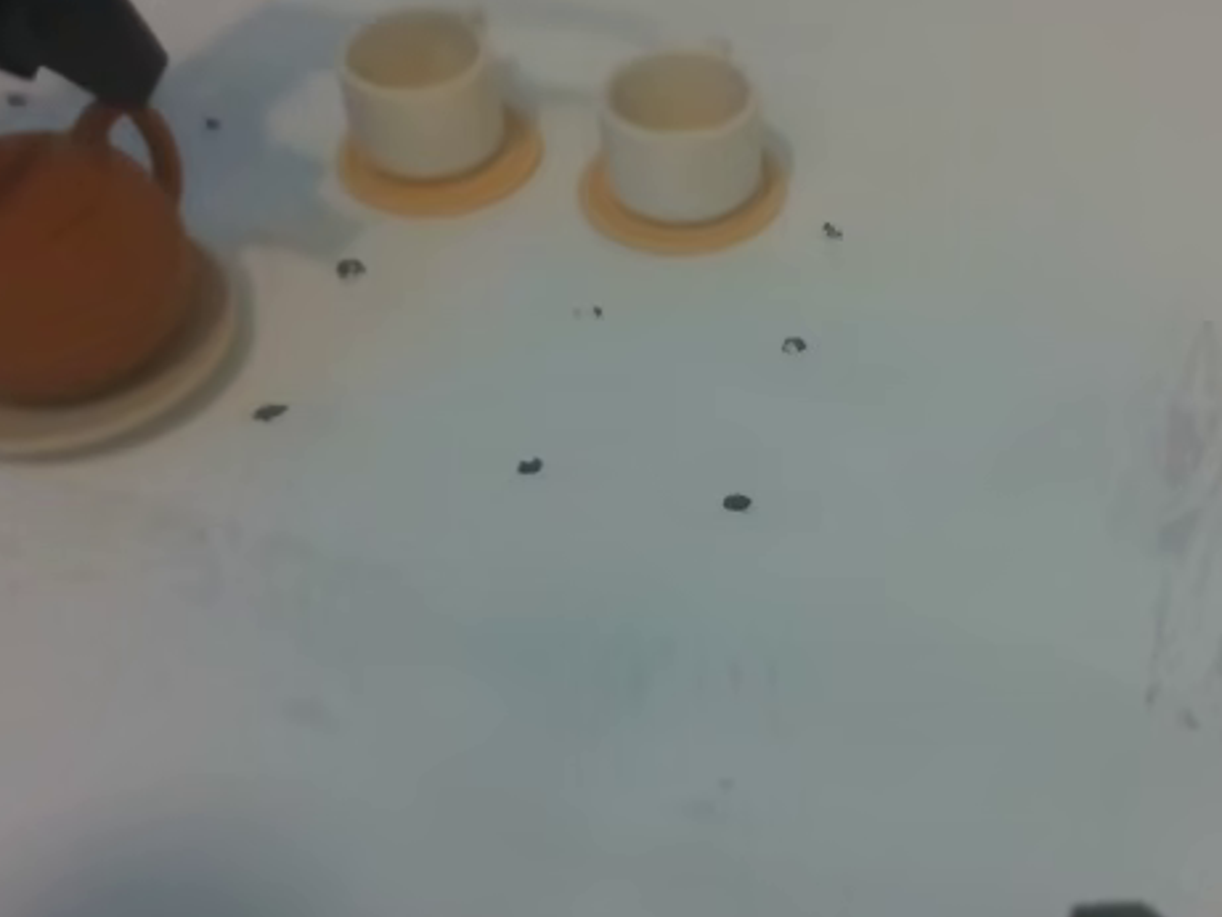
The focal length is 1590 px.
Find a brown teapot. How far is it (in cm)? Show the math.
Position in the image: (41, 269)
Edges: (16, 137), (55, 404)
Apparent size = sqrt((55 - 16)^2 + (404 - 137)^2) = 270 px
True size: about 8.2 cm
Distance from the camera = focal length * true size / apparent size = 1590 * 8.2 / 270 = 48.3 cm
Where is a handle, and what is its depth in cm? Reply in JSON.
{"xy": [99, 117], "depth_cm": 50.3}
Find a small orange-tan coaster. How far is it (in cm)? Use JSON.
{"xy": [446, 197], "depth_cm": 57.0}
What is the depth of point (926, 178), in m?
0.579
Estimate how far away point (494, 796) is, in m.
0.413
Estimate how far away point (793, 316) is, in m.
0.533
